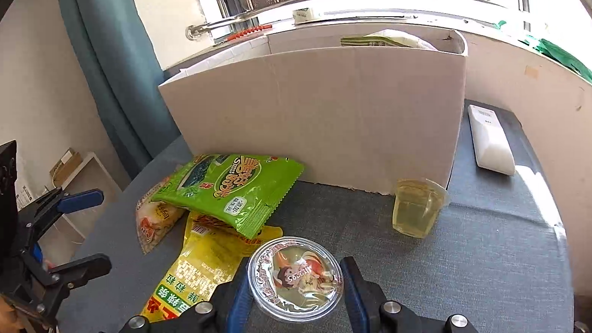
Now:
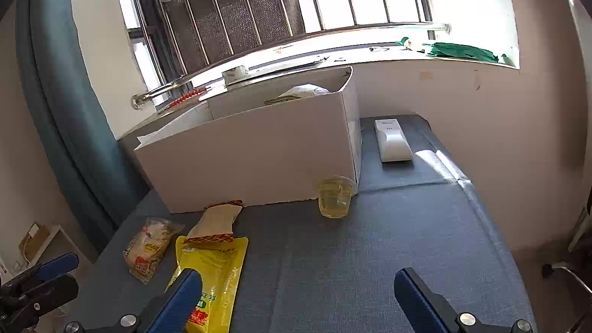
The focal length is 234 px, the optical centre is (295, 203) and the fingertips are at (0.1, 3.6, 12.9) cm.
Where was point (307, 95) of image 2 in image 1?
[410, 45]
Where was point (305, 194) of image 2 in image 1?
[373, 184]
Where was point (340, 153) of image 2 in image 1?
[442, 142]
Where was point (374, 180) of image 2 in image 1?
[463, 190]
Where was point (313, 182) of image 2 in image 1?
[391, 172]
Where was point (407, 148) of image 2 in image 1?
[511, 158]
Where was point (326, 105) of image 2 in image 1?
[440, 66]
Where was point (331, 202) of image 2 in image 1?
[411, 213]
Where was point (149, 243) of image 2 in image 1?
[163, 204]
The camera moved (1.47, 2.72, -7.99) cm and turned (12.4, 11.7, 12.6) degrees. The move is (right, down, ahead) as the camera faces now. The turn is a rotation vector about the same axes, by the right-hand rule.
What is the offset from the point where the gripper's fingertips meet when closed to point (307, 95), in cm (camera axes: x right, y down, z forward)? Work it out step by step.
In image 1: (410, 45)
Lens distortion: too large to triangulate
Depth ≈ 21.8 cm
Right of the camera ≈ 1.2 cm
Down from the camera ≈ -11.0 cm
From the fingertips = (right, down, depth) - fingertips = (1.2, -11.0, 21.8) - (0.1, 3.6, 12.9) = (1.1, -14.6, 8.9) cm
Is that point where the fingertips would close? no
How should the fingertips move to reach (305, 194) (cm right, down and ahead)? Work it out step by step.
In image 1: (373, 184)
Lens distortion: small
With the camera's turn undone = (373, 184) rotated by (-12.4, -11.7, -12.6) degrees = (323, 224)
Parallax in y = 224 - 194 = 30 px
Pixels from centre = 224 - 203 = 21 px
Depth = (focal length · move down - pixels from centre · move ahead) / parallax = (234 · 2.72 - 21 · (-7.99)) / 30 = (636.48 - (-167.79)) / 30 = 804.27 / 30 = 26.8 cm
Right of the camera = (x - centre x) · depth / focal length = (305 - 295) · 26.8 / 234 = 1.1 cm
Down from the camera = (y - centre y) · depth / focal length = (194 - 203) · 26.8 / 234 = -1.0 cm
From the fingertips = (right, down, depth) - fingertips = (1.1, -1.0, 26.8) - (0.1, 3.6, 12.9) = (1.0, -4.6, 13.9) cm
Is that point where the fingertips would close? no
